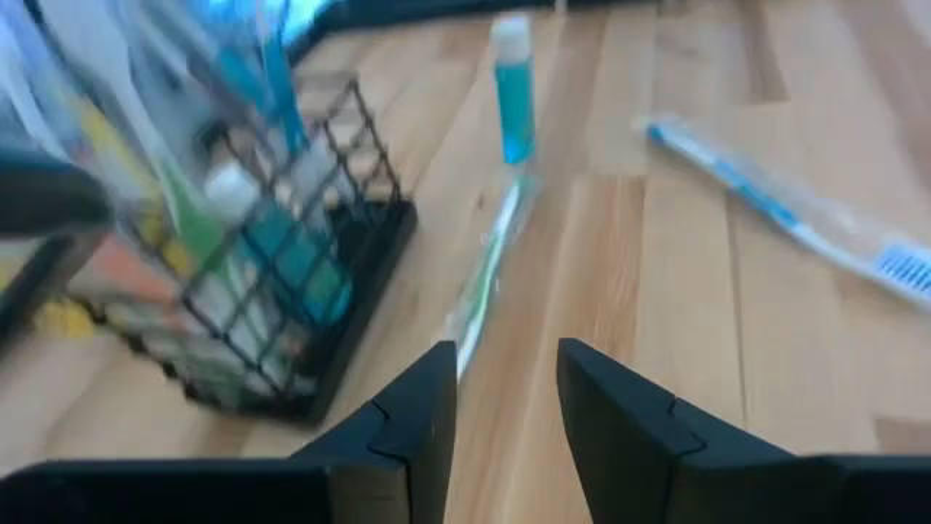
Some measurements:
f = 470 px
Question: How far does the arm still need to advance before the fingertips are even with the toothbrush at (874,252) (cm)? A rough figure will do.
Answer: 11

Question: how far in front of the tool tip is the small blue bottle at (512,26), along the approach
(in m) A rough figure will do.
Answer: 0.21

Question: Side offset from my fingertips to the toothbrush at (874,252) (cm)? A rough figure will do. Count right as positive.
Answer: 18

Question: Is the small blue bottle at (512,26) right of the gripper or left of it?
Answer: right

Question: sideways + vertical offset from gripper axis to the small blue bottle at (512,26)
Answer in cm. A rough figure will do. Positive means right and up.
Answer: [1, 9]

